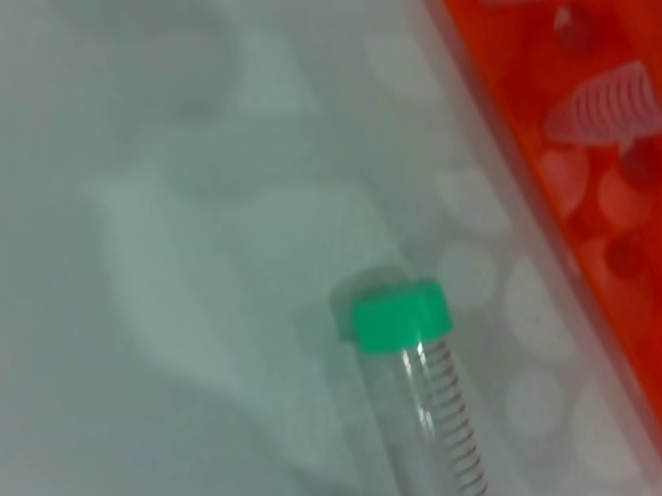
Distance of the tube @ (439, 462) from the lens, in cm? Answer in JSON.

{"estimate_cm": 19.1}

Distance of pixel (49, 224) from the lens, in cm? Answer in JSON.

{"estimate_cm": 16.3}

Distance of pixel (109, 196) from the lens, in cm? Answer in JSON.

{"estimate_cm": 16.8}

